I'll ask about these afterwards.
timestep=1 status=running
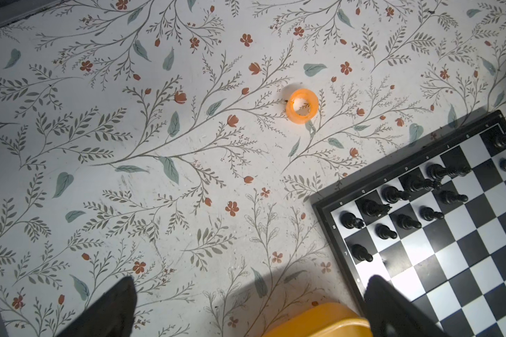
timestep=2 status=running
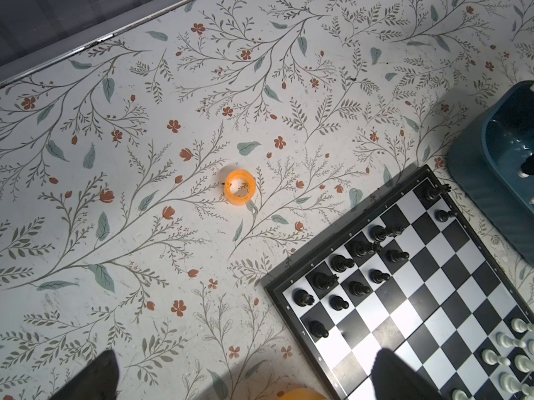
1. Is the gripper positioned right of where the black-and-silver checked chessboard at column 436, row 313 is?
no
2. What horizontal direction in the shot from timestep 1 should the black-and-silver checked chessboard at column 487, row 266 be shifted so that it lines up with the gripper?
left
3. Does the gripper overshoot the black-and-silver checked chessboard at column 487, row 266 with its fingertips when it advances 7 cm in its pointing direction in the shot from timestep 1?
no
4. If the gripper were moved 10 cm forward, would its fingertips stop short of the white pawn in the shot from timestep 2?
yes
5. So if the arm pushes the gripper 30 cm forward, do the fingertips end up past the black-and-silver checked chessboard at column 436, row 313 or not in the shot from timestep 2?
yes
